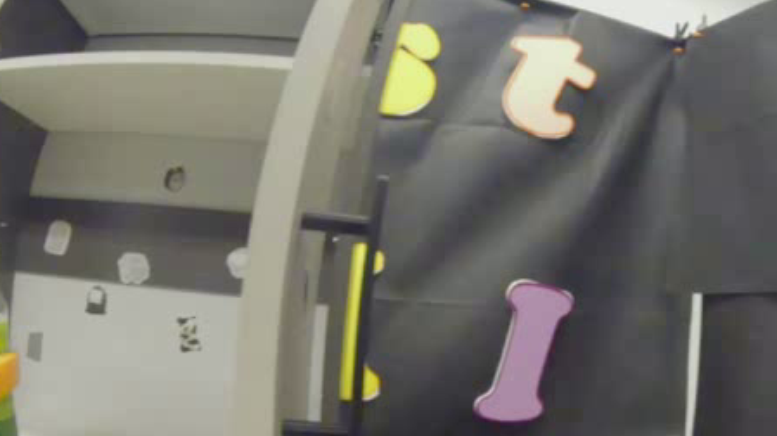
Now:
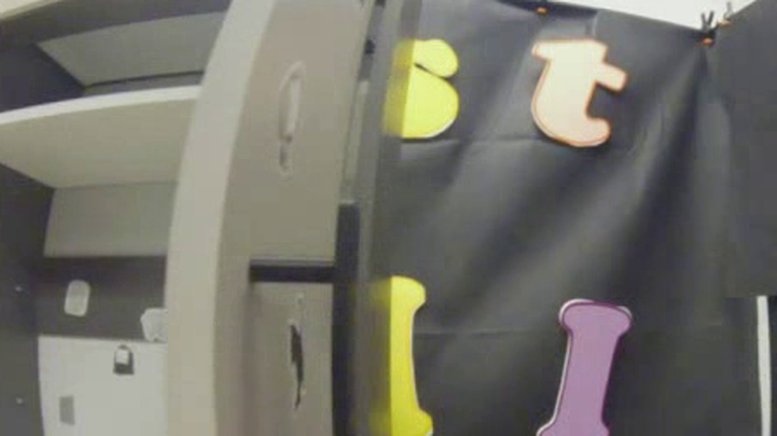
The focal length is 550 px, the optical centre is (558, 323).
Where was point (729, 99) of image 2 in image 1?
[690, 107]
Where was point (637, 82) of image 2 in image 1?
[605, 82]
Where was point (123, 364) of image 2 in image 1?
[96, 304]
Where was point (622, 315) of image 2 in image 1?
[564, 299]
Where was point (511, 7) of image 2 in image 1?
[497, 0]
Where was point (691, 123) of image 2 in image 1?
[651, 126]
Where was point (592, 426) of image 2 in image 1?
[527, 401]
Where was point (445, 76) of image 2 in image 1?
[426, 60]
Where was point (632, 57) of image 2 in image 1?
[604, 59]
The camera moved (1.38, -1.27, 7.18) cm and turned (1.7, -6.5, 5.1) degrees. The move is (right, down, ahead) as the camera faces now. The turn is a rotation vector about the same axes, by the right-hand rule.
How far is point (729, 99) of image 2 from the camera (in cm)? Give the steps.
In image 1: (690, 107)
Lens distortion: too large to triangulate
Depth ≈ 105.6 cm
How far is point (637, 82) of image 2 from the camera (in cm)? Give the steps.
In image 1: (605, 82)
Lens distortion: too large to triangulate
Depth ≈ 109.6 cm
